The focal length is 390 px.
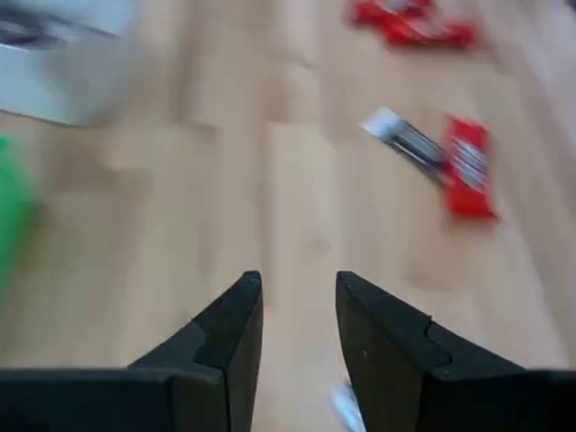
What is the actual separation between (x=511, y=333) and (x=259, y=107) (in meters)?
0.25

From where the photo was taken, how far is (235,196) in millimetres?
290

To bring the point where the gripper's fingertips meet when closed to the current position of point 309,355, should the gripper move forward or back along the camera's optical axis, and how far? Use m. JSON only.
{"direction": "forward", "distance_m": 0.128}

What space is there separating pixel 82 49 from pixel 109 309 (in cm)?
18.2

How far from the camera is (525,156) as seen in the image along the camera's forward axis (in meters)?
0.32

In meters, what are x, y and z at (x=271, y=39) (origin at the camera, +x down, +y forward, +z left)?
(-0.172, 0.379, 0.016)

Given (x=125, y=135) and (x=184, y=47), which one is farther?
(x=184, y=47)

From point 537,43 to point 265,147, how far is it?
0.29 metres

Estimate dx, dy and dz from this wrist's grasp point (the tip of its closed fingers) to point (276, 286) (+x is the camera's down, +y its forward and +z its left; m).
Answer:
(0.027, 0.148, 0.011)

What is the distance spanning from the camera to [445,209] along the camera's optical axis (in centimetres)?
29.4

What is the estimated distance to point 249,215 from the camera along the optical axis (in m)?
0.28

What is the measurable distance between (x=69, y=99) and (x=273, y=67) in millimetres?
176

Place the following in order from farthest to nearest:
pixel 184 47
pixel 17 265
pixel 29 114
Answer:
pixel 184 47 > pixel 29 114 > pixel 17 265

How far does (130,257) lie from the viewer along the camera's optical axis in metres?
0.26

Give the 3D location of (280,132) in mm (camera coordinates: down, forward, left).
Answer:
(-69, 322, 7)

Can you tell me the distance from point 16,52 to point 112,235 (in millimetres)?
135

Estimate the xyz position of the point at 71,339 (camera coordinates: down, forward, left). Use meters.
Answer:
(0.077, 0.234, 0.136)

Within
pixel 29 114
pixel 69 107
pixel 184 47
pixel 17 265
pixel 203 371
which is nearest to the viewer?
pixel 203 371

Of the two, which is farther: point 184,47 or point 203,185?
point 184,47

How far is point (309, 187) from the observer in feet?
0.97

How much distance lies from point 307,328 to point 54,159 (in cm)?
23.6

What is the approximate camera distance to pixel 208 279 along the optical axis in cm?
25.8

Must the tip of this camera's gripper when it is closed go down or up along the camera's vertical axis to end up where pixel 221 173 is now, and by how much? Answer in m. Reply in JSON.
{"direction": "up", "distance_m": 0.053}

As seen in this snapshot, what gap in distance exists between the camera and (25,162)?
0.969 ft

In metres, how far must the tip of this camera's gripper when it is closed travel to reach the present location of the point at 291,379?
0.14

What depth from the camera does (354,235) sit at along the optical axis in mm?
279
